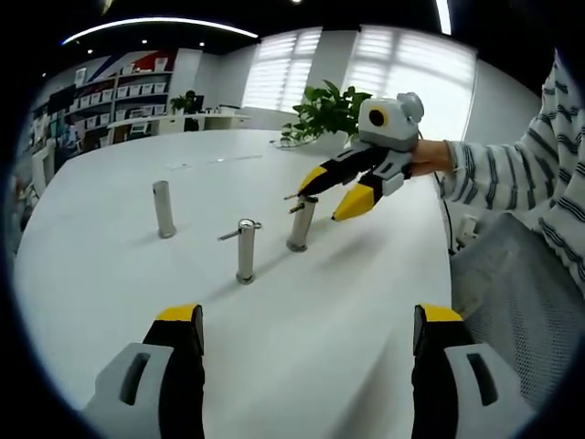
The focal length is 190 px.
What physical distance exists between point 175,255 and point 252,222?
106 mm

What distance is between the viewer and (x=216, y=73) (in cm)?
371.0

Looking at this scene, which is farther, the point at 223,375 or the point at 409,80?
the point at 409,80

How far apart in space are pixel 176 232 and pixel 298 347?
0.188 meters

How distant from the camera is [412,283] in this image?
0.221 m

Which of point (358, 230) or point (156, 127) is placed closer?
point (358, 230)

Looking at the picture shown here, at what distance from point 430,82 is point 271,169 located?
2.469 metres

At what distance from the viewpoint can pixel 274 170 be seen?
18.64 inches

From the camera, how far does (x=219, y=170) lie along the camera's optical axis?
397mm

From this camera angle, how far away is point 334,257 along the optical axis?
234mm

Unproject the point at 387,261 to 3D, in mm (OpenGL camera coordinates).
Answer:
(116, -53, -252)

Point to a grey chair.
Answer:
[512, 301]

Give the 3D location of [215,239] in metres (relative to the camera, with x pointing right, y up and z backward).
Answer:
(-0.106, -0.019, -0.211)

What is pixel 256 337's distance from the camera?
5.03 inches

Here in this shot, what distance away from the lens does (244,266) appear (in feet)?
0.530

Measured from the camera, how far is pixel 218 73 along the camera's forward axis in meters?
3.694

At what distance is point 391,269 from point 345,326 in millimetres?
120

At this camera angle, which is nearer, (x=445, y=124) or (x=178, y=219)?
(x=178, y=219)
